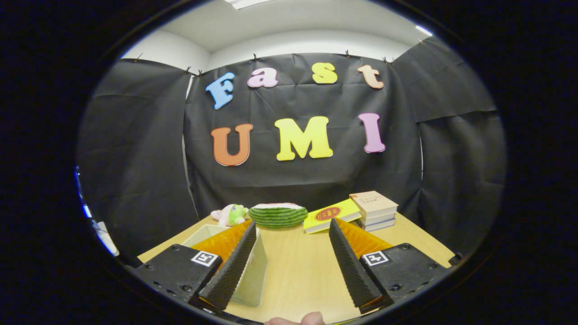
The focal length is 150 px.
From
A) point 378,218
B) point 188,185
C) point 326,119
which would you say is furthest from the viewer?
point 188,185

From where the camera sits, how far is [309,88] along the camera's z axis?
0.847 metres

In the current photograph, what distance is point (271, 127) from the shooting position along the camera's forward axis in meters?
0.886

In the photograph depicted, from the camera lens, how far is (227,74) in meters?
0.895

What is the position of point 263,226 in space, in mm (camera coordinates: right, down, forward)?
(-157, 376, 685)

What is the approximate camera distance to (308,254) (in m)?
0.436

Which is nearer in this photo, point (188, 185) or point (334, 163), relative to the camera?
point (334, 163)

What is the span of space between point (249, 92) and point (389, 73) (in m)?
1.153

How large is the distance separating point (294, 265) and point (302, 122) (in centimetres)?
84.8

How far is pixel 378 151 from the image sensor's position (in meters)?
0.821

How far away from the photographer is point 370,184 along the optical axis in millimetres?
843

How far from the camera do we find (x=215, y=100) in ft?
2.999

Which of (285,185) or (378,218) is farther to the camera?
(285,185)

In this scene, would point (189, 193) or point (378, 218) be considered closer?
point (378, 218)

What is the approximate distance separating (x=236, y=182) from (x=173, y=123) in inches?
29.57

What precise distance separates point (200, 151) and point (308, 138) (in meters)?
0.772

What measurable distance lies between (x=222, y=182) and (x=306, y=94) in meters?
0.892

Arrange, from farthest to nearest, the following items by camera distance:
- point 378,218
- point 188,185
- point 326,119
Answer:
point 188,185, point 326,119, point 378,218

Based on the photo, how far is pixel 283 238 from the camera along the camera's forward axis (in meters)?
0.568

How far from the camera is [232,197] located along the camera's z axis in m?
0.918

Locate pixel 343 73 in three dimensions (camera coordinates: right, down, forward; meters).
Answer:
(0.370, -0.766, 0.815)

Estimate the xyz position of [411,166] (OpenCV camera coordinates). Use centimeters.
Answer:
(85.4, 1.8, 78.6)

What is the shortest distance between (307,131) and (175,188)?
1082 millimetres
